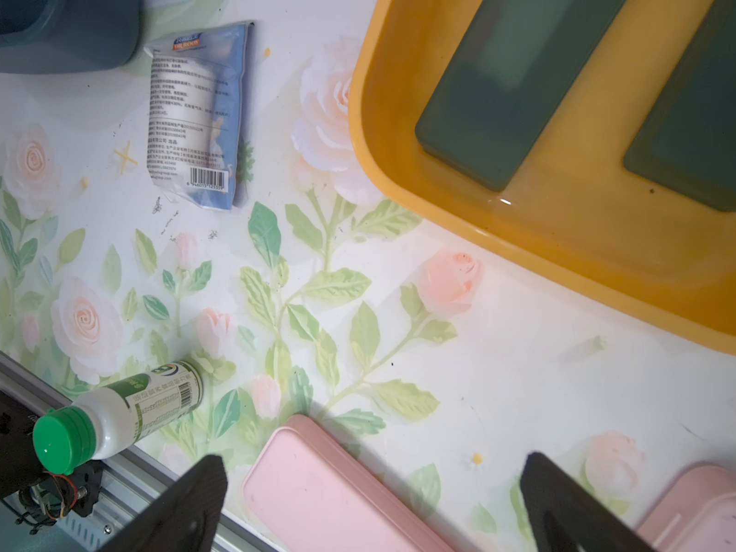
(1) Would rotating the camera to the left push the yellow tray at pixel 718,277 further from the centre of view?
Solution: yes
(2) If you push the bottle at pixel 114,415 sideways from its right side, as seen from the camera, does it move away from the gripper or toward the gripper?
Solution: away from the gripper
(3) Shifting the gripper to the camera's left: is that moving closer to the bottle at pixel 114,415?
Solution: yes
